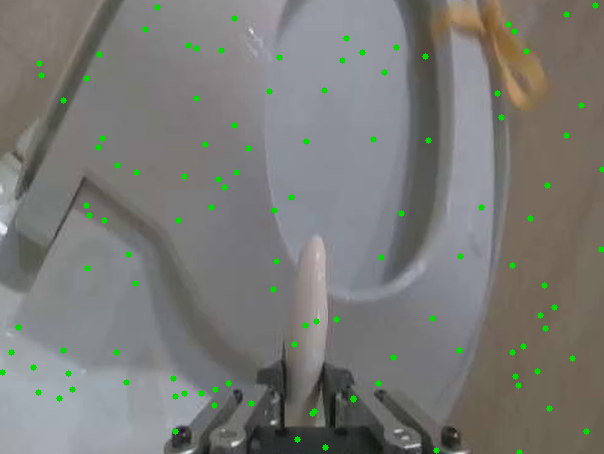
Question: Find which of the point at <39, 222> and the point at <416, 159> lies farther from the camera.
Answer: The point at <416, 159>.

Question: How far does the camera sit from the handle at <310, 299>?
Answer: 0.193 m.

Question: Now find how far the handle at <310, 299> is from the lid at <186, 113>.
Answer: 0.133 m.

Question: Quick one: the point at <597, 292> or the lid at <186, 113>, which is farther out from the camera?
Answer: The point at <597, 292>.

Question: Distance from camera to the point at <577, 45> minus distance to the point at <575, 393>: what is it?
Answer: 0.274 m.

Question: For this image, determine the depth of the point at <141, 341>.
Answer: 0.284 m.

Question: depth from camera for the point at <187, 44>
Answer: 0.259 m.

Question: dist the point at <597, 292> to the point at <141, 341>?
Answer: 0.661 m.

